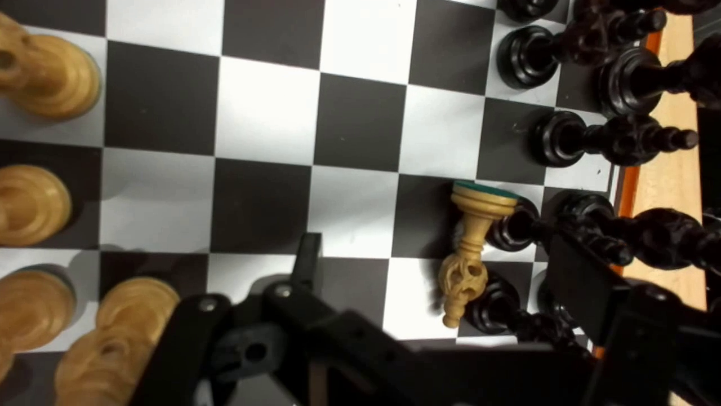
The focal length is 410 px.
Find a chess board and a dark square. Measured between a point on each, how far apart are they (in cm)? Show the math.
Chess board: at (294, 117), depth ≈ 17.2 cm
Dark square: at (161, 97), depth ≈ 15.8 cm
Gap across the image ≈ 4.9 cm
Depth gap = 17.2 - 15.8 = 1.4 cm
Distance = √(gap across the image² + depth gap²) = √(4.9² + 1.4²) = 5.1 cm
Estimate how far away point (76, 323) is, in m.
0.159
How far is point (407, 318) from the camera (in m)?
0.199
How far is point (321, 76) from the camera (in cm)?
17.3
